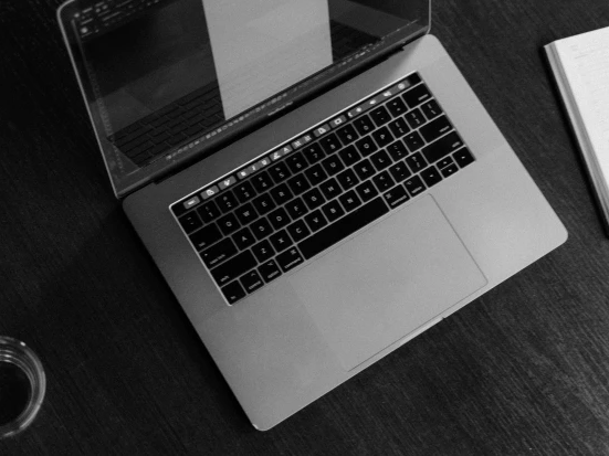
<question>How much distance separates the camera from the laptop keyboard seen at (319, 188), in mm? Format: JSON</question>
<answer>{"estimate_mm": 1239}</answer>
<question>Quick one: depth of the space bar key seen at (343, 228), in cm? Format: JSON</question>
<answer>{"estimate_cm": 123.5}</answer>
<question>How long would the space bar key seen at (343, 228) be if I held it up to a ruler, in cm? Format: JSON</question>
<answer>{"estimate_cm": 9.2}</answer>
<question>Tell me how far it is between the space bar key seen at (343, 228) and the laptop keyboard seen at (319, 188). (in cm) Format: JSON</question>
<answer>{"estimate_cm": 4.4}</answer>
